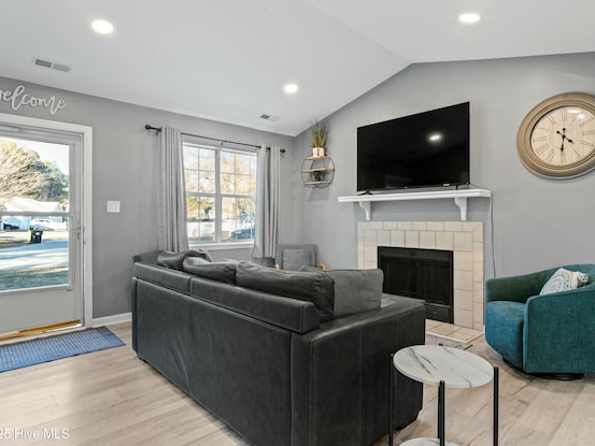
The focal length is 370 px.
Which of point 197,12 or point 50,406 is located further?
point 197,12

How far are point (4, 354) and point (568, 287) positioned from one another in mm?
4626

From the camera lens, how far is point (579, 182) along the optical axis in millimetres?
3144

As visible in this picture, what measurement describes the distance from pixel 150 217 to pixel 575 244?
4.38 metres

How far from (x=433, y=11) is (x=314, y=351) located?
2764mm

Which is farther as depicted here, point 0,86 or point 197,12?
point 0,86

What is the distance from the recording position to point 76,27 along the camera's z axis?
3093 mm

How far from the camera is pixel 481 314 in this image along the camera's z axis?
3769mm

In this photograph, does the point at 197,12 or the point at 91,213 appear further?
the point at 91,213

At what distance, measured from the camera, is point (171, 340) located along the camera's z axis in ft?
8.36

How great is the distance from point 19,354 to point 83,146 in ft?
6.79

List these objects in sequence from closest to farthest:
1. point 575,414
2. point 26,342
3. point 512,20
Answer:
1. point 575,414
2. point 512,20
3. point 26,342

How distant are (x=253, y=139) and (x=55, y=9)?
286 cm

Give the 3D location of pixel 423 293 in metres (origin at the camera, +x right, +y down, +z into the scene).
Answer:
(1.49, 0.84, 4.33)

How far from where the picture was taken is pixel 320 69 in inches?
163

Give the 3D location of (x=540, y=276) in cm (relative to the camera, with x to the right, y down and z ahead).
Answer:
(215, 48, 319)

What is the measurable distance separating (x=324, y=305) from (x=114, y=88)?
3.55 metres

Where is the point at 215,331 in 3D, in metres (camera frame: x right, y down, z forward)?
(-0.45, 0.60, 2.09)

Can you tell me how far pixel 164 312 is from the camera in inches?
104

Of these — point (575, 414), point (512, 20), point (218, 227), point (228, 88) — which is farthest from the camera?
point (218, 227)

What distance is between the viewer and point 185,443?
77.1 inches

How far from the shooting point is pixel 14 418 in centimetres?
228

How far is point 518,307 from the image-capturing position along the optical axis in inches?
114
